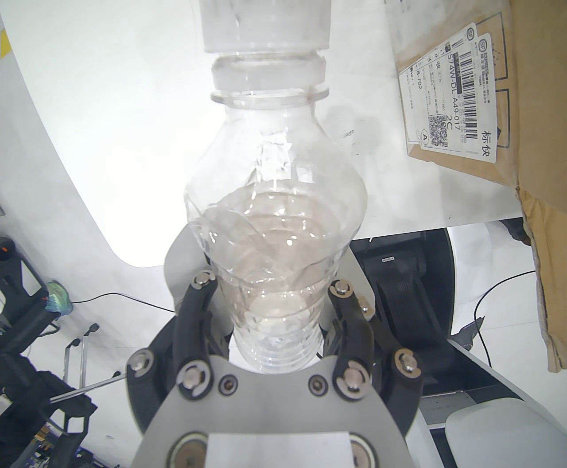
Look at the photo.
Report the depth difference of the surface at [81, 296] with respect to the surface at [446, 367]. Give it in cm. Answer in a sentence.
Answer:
Relative to the surface at [446, 367], the surface at [81, 296] is further back by 83.7 cm.
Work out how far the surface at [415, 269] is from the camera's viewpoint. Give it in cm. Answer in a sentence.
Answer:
The picture puts the surface at [415, 269] at a depth of 73.3 cm.
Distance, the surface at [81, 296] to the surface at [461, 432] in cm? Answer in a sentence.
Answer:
Between the surface at [81, 296] and the surface at [461, 432], the distance is 198.9 cm.
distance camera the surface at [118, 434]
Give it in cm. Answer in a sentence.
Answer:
Seen from the camera, the surface at [118, 434] lies at a depth of 258.4 cm.
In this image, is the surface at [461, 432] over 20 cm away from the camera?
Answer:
Yes.
